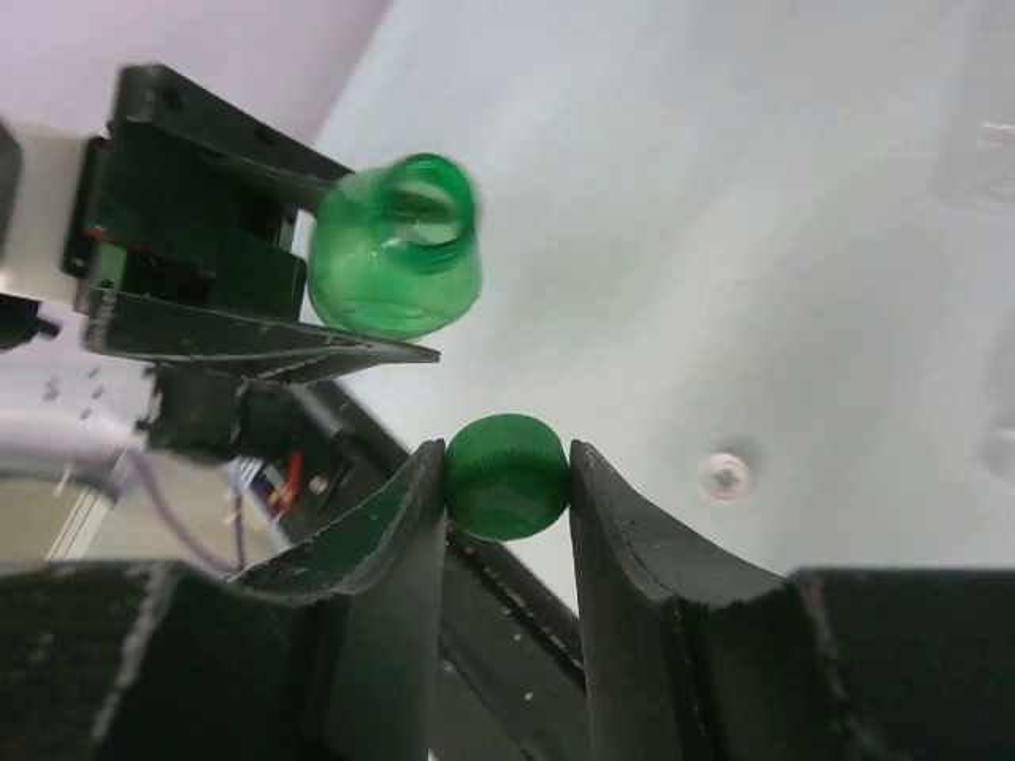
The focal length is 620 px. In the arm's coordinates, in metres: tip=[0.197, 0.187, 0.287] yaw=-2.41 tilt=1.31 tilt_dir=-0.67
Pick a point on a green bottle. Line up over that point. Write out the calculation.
Green bottle: at (397, 273)
Where the gripper would land: (509, 454)
Offset right in the picture ≈ -0.037 m
Offset up in the picture ≈ 0.060 m
Picture right, in the arm's axes = (cos(yaw), sin(yaw)) = (cos(-2.41), sin(-2.41)) = (-0.744, -0.668)
Picture up, in the arm's axes = (-sin(yaw), cos(yaw)) = (0.668, -0.744)
Move = offset right × picture right + offset up × picture up = -0.037 × (-0.744, -0.668) + 0.060 × (0.668, -0.744) = (0.068, -0.020) m
Target = tip + move = (0.197, 0.187) + (0.068, -0.020) = (0.265, 0.167) m
Length of the move = √(0.068² + (-0.020)²) = 0.071 m
Lined up already (within 0.02 m)? 0.071 ≥ 0.02, so no
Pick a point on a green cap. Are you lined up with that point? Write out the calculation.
Green cap: at (509, 471)
Where the gripper would land: (509, 454)
Offset right in the picture ≈ 0.011 m
Offset up in the picture ≈ -0.009 m
Picture right, in the arm's axes = (cos(yaw), sin(yaw)) = (cos(-2.41), sin(-2.41)) = (-0.744, -0.668)
Picture up, in the arm's axes = (-sin(yaw), cos(yaw)) = (0.668, -0.744)
Move = offset right × picture right + offset up × picture up = 0.011 × (-0.744, -0.668) + (-0.009) × (0.668, -0.744) = (-0.014, -0.001) m
Target = tip + move = (0.197, 0.187) + (-0.014, -0.001) = (0.183, 0.186) m
Length of the move = √((-0.014)² + (-0.001)²) = 0.014 m
Lined up (within 0.02 m)? 0.014 < 0.02, so yes
